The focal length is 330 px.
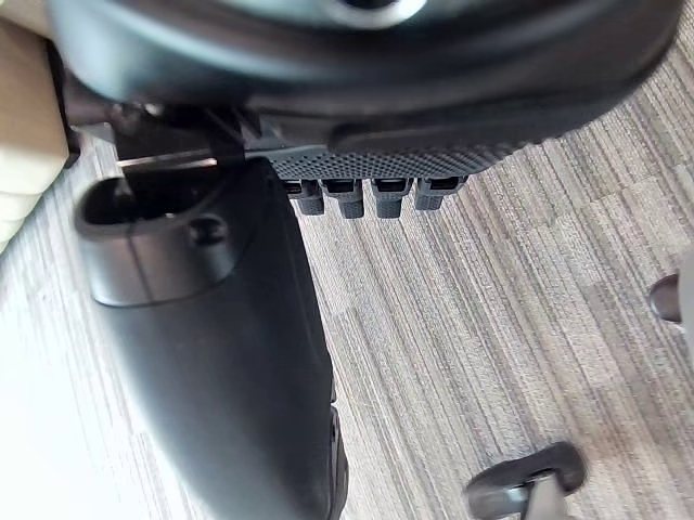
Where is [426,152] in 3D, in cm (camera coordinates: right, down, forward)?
(1.4, -2.1, 6.1)

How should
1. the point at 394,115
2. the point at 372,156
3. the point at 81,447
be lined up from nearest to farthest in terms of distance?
the point at 394,115 < the point at 372,156 < the point at 81,447

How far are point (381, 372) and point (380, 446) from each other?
15.0 centimetres

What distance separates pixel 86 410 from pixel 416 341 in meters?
1.31

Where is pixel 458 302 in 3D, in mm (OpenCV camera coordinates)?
(188, 68, 585)

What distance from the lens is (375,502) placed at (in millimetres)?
659

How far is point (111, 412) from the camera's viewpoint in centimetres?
111.6

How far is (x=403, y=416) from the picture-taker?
2.069 ft

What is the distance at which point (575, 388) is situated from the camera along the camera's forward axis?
0.51 m

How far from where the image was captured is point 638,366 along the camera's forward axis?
47.5 centimetres

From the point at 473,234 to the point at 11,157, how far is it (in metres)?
1.45

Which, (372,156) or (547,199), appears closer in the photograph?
(372,156)

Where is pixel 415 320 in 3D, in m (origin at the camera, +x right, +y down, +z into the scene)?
(0.119, 0.105, 0.620)

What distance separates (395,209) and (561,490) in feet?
1.91

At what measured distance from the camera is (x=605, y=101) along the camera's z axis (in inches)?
1.85

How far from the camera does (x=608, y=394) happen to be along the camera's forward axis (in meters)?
0.49

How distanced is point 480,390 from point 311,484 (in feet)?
1.91

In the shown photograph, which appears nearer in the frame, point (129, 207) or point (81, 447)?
point (129, 207)

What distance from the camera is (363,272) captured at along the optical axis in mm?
669

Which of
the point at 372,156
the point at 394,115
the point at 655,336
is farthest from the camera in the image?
the point at 655,336

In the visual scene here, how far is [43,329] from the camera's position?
4.464 ft

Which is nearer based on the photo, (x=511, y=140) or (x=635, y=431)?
(x=511, y=140)

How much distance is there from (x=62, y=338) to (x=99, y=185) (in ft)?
5.53
